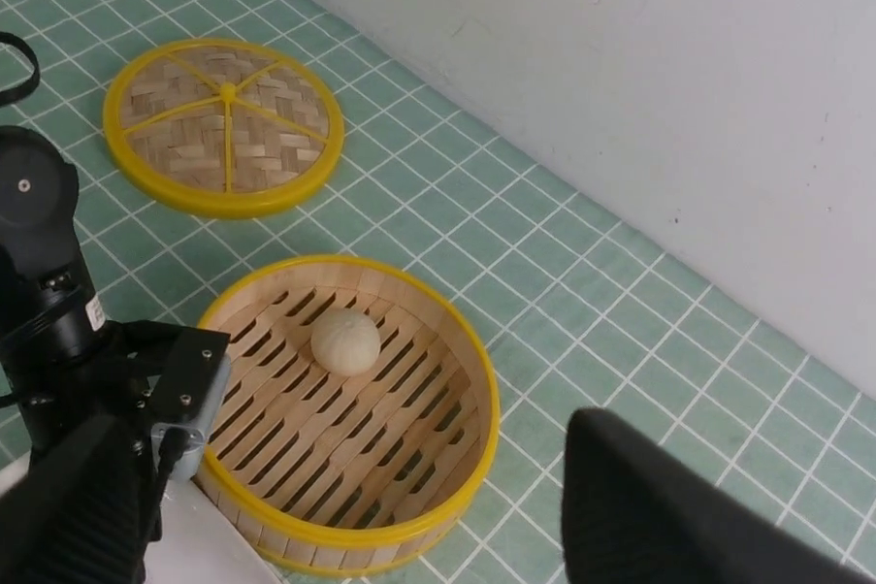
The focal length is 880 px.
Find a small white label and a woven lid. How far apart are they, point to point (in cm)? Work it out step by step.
Small white label: at (96, 315), depth ~ 46.4 cm
Woven lid: at (221, 114), depth ~ 80.2 cm
Difference in the image plane ~ 16.1 cm
Depth difference = 80.2 - 46.4 = 33.8 cm
Straight-line distance = sqrt(difference in the image plane**2 + depth difference**2) = sqrt(16.1**2 + 33.8**2) = 37.4 cm
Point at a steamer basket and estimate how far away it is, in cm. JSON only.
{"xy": [346, 464], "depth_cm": 61.4}
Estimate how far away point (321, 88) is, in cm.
86.9
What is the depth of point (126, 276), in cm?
72.0
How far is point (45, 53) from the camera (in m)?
0.87
